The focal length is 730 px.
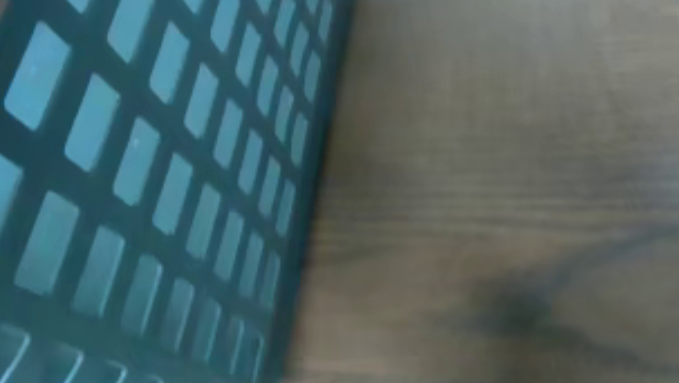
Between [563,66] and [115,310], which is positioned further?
[563,66]

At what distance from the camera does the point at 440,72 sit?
1.322 ft

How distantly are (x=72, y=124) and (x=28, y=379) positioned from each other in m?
0.06

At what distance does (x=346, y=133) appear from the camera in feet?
1.34

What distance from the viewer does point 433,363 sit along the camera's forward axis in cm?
33.4

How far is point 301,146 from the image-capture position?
36.0 centimetres

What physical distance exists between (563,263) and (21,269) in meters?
0.23

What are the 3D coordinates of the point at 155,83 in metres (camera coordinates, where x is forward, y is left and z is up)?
(0.228, 0.055, 0.033)

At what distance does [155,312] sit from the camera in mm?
236

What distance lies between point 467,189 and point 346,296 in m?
0.08

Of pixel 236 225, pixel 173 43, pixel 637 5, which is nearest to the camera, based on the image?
pixel 173 43

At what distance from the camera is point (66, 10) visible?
185 millimetres

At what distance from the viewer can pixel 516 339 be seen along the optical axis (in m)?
0.32

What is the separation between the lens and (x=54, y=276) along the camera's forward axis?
18.8 cm

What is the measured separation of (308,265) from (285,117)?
8.4 centimetres

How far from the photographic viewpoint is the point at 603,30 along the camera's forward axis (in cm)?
37.7

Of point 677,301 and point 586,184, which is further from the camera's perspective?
point 586,184

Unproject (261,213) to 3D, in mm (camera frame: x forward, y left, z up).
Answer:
(313, 32, -9)

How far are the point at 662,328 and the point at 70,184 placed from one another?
242 millimetres

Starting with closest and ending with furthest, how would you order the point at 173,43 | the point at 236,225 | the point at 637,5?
the point at 173,43 < the point at 236,225 < the point at 637,5

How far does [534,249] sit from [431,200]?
0.196 ft

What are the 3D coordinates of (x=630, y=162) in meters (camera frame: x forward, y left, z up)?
(0.339, -0.141, 0.014)

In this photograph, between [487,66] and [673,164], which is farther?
[487,66]
